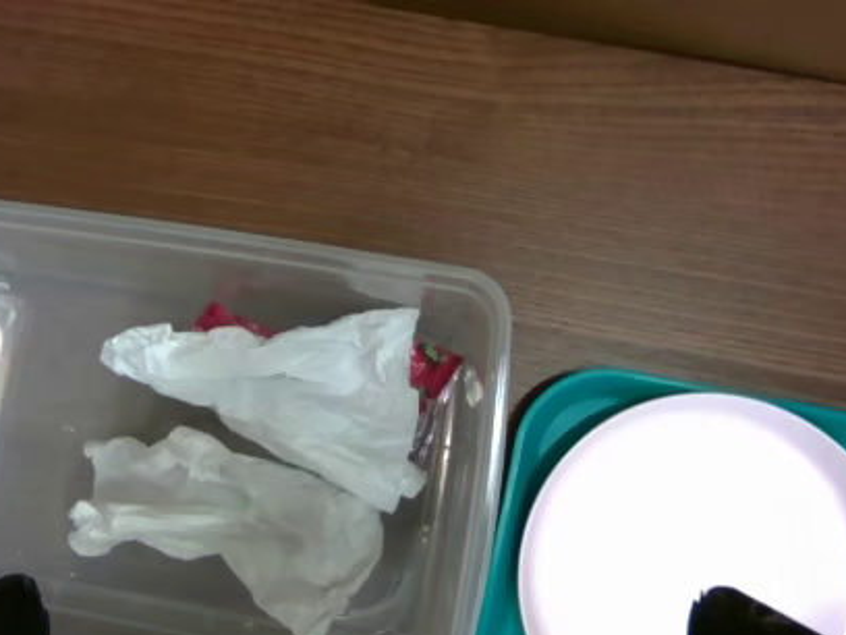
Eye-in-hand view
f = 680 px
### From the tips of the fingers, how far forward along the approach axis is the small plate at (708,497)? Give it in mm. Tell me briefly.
211 mm from the fingertips.

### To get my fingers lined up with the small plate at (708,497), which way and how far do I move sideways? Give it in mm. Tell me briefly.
About 173 mm right.

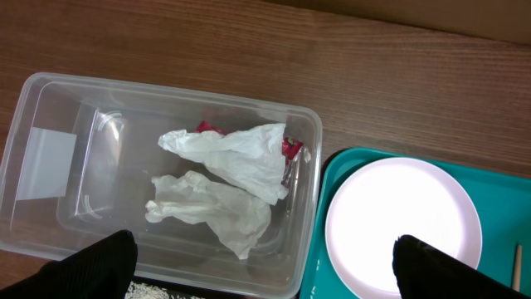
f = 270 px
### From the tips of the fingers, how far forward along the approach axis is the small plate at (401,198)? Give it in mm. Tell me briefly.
211 mm from the fingertips.

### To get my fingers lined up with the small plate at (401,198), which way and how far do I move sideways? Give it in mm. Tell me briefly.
About 173 mm right.

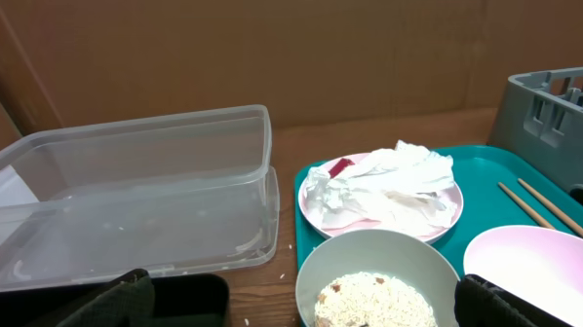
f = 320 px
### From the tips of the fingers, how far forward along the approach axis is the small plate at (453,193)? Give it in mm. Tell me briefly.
249 mm from the fingertips.

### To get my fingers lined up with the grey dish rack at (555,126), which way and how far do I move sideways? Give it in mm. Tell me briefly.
About 291 mm right.

